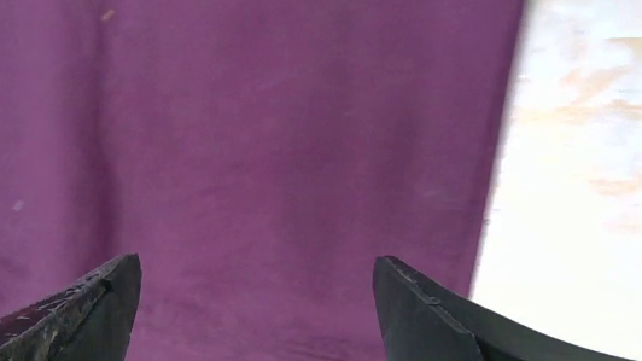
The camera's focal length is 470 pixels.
**Is the purple cloth located at (x=246, y=95) within a radius of 21 centimeters around the gripper fingertips? Return a boolean.**
true

